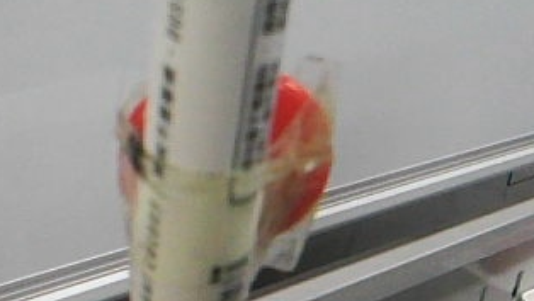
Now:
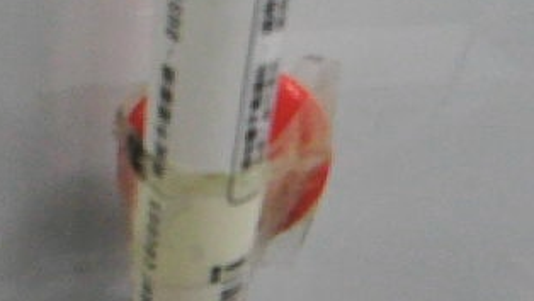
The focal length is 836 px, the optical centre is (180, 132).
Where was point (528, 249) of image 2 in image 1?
[60, 95]
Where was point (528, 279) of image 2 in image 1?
[67, 118]
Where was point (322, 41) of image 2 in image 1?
out of view
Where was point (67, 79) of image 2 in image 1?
out of view
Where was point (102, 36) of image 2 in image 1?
out of view
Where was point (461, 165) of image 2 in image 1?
out of view
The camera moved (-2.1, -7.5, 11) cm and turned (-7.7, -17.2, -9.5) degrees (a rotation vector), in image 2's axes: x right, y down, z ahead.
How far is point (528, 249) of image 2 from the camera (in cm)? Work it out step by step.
Same point in image 1: (60, 95)
Lens distortion: small
Corrected for the turn = (60, 95) rotated by (7.7, 17.2, 9.5) degrees = (330, -18)
Disparity in y = -18 - 249 = -267 px
Pixels from centre = -18 - 132 = -150 px
Depth = (focal length * move down - pixels from centre * move ahead) / disparity = (836 * (-7.5) - (-150) * 11) / (-267) = (-6270 - (-1650)) / (-267) = -4620 / (-267) = 17.3 cm
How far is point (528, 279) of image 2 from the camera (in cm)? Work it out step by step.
Same point in image 1: (67, 118)
Lens distortion: small
Corrected for the turn = (67, 118) rotated by (7.7, 17.2, 9.5) degrees = (333, 6)
Disparity in y = 6 - 279 = -273 px
Pixels from centre = 6 - 132 = -126 px
Depth = (focal length * move down - pixels from centre * move ahead) / disparity = (836 * (-7.5) - (-126) * 11) / (-273) = (-6270 - (-1386)) / (-273) = -4884 / (-273) = 17.9 cm
